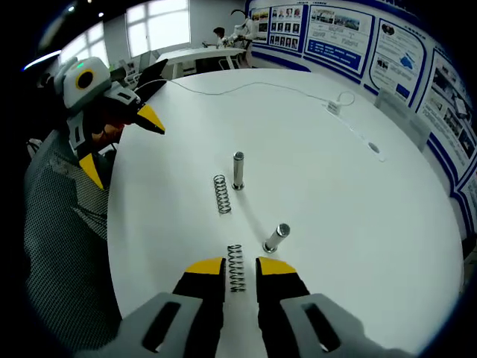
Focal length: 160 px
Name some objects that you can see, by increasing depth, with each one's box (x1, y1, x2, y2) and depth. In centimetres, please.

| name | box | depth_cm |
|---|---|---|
| silver metal pin | [262, 223, 291, 254] | 15.1 |
| metal spring | [227, 245, 246, 292] | 15.5 |
| silver metal pin | [233, 151, 244, 190] | 16.9 |
| metal spring | [213, 175, 232, 214] | 21.5 |
| white desk | [107, 69, 462, 357] | 24.6 |
| white power adapter | [326, 100, 341, 116] | 36.7 |
| white desk | [156, 47, 245, 79] | 131.7 |

